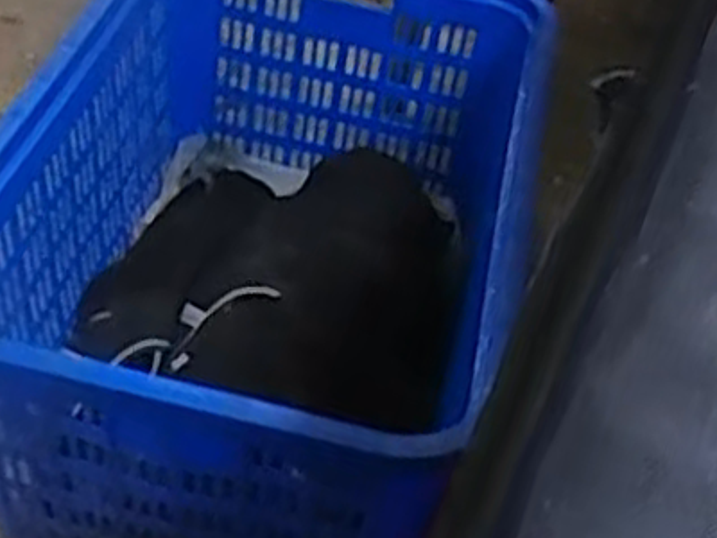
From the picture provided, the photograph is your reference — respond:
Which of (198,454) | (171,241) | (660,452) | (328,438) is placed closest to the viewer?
(660,452)

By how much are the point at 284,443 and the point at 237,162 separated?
2.126 ft

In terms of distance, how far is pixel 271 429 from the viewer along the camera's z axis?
0.761 m

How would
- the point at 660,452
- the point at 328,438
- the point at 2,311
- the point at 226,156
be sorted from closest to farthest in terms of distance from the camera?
the point at 660,452 → the point at 328,438 → the point at 2,311 → the point at 226,156

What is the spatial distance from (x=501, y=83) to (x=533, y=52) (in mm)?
63

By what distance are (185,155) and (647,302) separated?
41.49 inches

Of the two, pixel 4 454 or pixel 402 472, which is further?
pixel 4 454

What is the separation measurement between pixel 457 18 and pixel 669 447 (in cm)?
96.8

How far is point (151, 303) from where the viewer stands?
1.072m

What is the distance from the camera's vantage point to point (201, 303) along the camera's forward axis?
41.40 inches

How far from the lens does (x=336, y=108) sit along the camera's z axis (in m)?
1.310

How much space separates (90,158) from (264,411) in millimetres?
456

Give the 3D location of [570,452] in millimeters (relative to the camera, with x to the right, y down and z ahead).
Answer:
(56, 48, 299)

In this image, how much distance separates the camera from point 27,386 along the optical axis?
786 mm

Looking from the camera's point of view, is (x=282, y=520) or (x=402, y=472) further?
(x=282, y=520)

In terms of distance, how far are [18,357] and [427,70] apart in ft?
2.104

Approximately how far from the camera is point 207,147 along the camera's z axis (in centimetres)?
135.5

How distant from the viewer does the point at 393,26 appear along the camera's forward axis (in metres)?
1.244

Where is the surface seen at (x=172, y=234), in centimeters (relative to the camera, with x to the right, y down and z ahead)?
(-19.5, -3.8, 116.9)

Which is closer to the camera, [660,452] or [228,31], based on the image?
[660,452]

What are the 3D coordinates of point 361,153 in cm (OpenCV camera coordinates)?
(0.3, -13.6, 129.8)

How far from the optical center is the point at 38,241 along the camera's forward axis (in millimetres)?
1022

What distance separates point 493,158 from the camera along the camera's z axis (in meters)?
1.270
